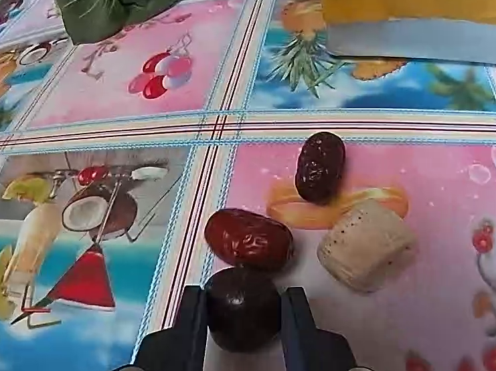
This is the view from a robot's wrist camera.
### In relation to the yellow-rimmed white box located at (480, 11), is the dark red round fruit located at (242, 309) right or left in the image?
Left.

### To get the darker date located at (319, 166) onto the dark red round fruit located at (242, 309), is the required image direction down or up?
Down.

### Which way, up or down in the image, would the red date located at (249, 238) have to slide to end up at the dark red round fruit located at (242, 309)?
Down.

### Considering only the vertical axis of the image, is the yellow-rimmed white box located at (480, 11) down or up from the darker date located at (319, 166)?
Up.

### Which way across the photo must the yellow-rimmed white box located at (480, 11) be dragged so that it reaches the red date located at (249, 238)? Answer right or left.
Left.

